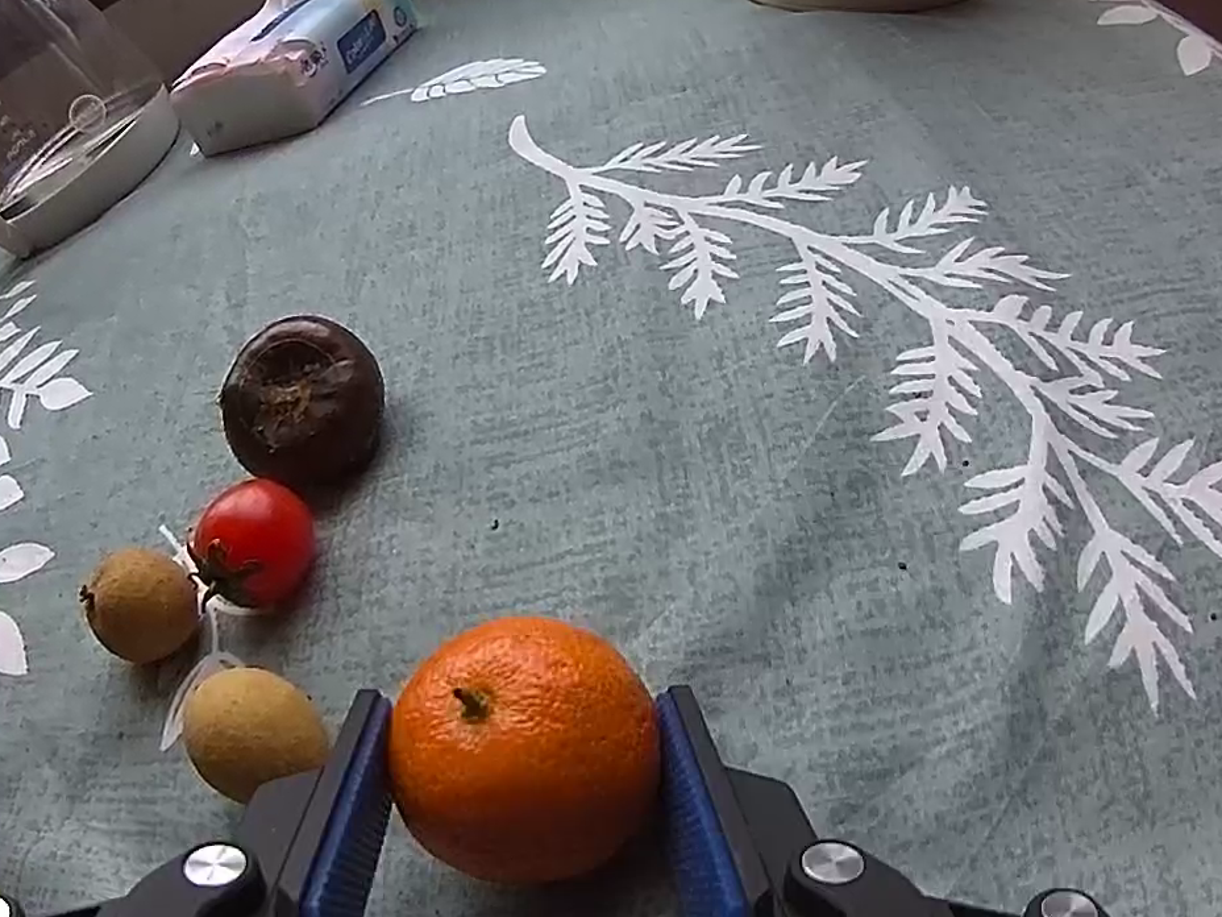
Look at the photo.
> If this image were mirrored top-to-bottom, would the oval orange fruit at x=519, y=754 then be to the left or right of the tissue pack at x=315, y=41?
Right.
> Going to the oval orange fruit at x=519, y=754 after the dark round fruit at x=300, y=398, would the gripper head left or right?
Right.
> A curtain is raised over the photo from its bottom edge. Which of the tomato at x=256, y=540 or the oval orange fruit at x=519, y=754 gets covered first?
The oval orange fruit.
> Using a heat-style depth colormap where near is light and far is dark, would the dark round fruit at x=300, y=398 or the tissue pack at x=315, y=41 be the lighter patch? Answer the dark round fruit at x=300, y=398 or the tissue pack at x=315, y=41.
The dark round fruit.
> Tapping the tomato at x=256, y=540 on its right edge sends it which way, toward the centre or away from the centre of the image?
Away from the centre.
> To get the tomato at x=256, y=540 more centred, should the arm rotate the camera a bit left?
Yes.
